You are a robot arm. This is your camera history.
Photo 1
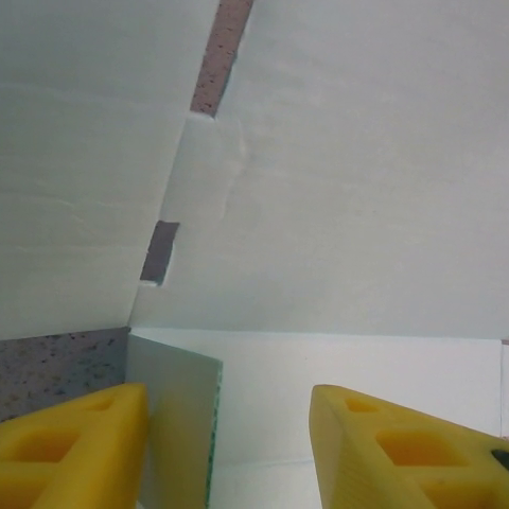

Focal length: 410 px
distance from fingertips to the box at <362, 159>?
around 0.061 m
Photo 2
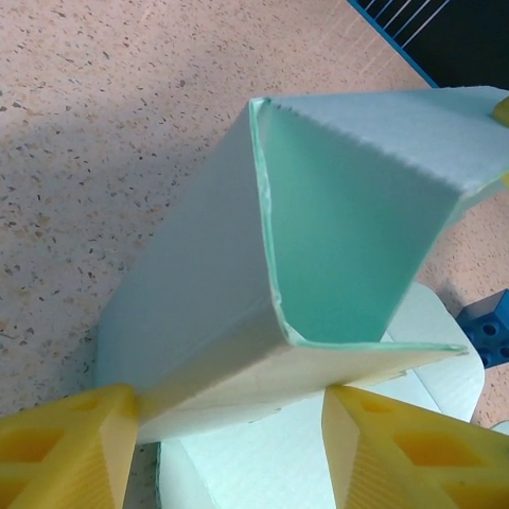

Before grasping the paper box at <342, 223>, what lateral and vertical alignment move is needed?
0.020 m right and 0.044 m up
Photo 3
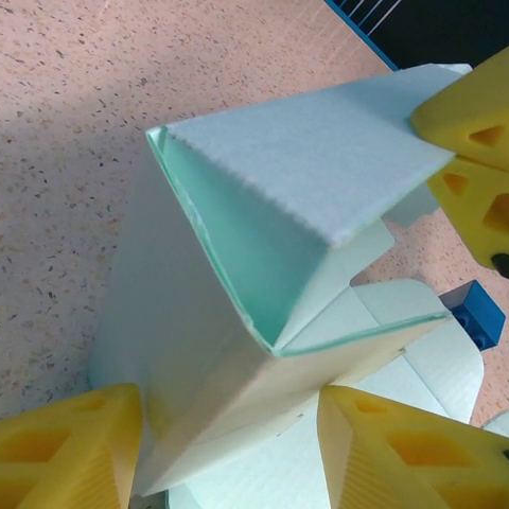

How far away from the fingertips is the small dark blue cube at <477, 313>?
around 0.225 m
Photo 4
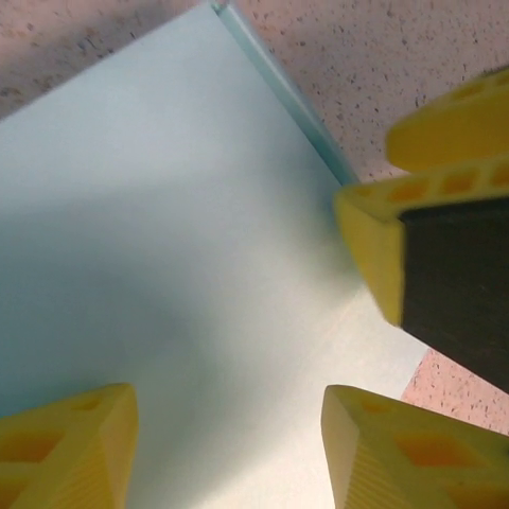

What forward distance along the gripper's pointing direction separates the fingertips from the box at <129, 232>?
around 0.028 m
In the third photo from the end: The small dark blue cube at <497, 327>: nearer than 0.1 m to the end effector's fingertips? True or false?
false
